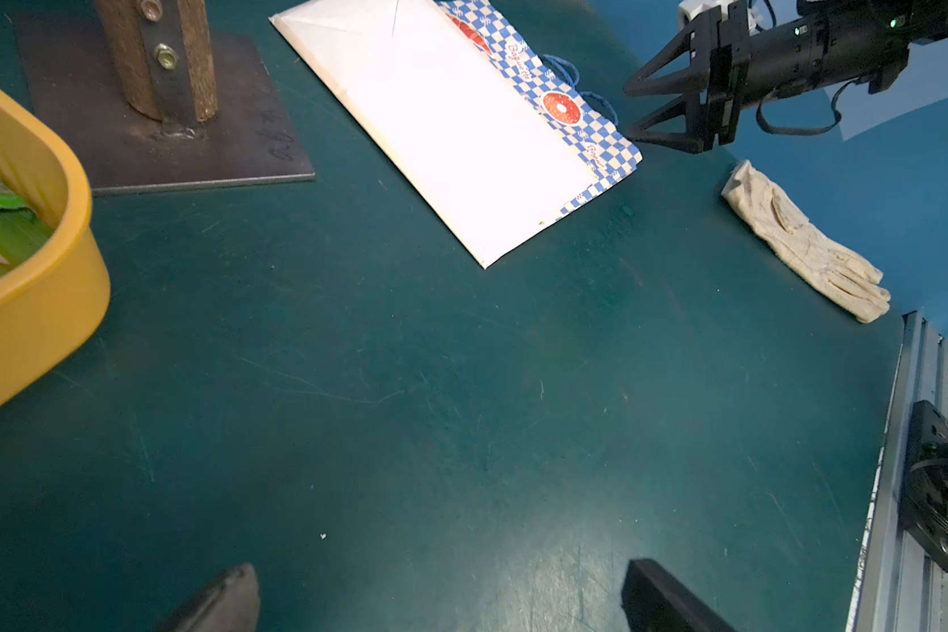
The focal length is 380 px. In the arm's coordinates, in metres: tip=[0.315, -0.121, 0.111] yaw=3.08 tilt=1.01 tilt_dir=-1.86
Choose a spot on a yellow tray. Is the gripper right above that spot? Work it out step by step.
Yellow tray: at (24, 317)
Going straight down, the gripper lands at: (372, 565)
Error right in the image: about -0.131 m
Error up in the image: about 0.068 m
Image right, in the arm's axes = (cos(yaw), sin(yaw)) = (cos(3.08), sin(3.08)) = (-0.998, 0.062)
Image up, in the arm's axes = (-sin(yaw), cos(yaw)) = (-0.062, -0.998)
Move = error right * image right + error up * image up = -0.131 * (-0.998, 0.062) + 0.068 * (-0.062, -0.998) = (0.127, -0.076) m
New position = tip + move = (0.315, -0.121) + (0.127, -0.076) = (0.442, -0.197) m
Distance to move = sqrt(0.127^2 + (-0.076)^2) = 0.148 m
Lined up (within 0.02 m)? 0.148 >= 0.02, so no
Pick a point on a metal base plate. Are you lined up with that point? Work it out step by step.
Metal base plate: at (243, 149)
Going straight down, the gripper lands at: (372, 565)
Error right in the image: about -0.104 m
Error up in the image: about 0.219 m
Image right, in the arm's axes = (cos(yaw), sin(yaw)) = (cos(3.08), sin(3.08)) = (-0.998, 0.062)
Image up, in the arm's axes = (-sin(yaw), cos(yaw)) = (-0.062, -0.998)
Move = error right * image right + error up * image up = -0.104 * (-0.998, 0.062) + 0.219 * (-0.062, -0.998) = (0.090, -0.225) m
New position = tip + move = (0.315, -0.121) + (0.090, -0.225) = (0.405, -0.346) m
Distance to move = sqrt(0.090^2 + (-0.225)^2) = 0.242 m
Lined up (within 0.02 m)? 0.242 >= 0.02, so no
